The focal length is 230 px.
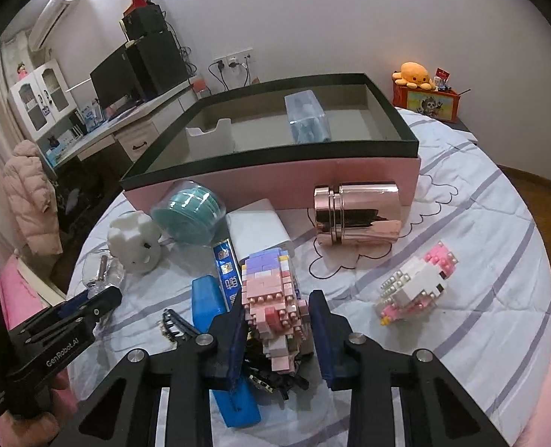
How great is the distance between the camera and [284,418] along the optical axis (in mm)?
89

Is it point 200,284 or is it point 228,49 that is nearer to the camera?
point 200,284

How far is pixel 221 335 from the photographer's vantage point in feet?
0.260

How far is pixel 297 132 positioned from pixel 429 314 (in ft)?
0.542

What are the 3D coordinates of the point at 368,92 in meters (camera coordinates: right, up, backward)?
(0.129, 0.186, -0.267)

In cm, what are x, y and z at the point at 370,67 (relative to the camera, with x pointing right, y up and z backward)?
(48.9, 83.1, -92.9)

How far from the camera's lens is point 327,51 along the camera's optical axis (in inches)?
36.54

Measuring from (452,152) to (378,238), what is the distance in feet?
0.582

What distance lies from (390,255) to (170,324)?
0.484 feet

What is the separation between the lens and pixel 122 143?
985 mm

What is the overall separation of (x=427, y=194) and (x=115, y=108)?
6.738 ft

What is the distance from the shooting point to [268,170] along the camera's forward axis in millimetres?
168

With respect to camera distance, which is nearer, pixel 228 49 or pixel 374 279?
pixel 374 279

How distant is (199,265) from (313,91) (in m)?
0.298

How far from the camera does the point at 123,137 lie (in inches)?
37.59

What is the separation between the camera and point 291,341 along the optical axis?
96 millimetres

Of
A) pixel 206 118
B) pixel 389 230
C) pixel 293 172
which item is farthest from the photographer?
pixel 206 118

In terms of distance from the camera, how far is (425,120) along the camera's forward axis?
252 millimetres

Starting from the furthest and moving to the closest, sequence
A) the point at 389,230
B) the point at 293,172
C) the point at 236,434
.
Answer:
1. the point at 293,172
2. the point at 389,230
3. the point at 236,434

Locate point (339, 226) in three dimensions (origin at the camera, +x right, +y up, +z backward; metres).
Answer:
(0.039, -0.002, -0.139)

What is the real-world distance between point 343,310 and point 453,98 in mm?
1192

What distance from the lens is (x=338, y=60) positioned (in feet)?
3.133

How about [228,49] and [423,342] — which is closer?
[423,342]
